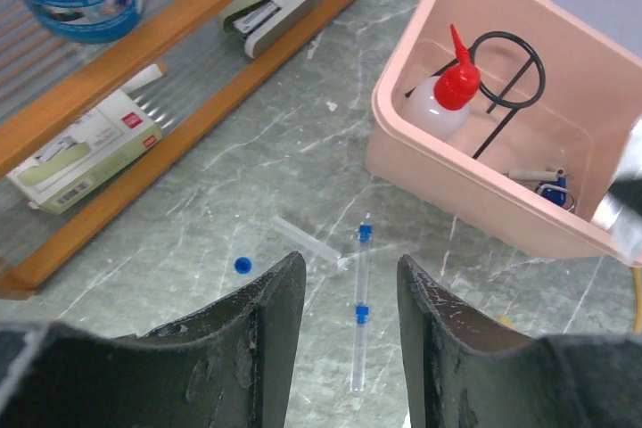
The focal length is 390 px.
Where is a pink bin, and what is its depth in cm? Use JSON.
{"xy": [565, 133], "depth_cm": 49.0}
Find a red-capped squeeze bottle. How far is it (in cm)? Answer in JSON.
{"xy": [437, 107], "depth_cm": 34.8}
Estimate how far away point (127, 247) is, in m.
0.36
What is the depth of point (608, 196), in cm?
20.7
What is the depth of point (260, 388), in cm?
8.4
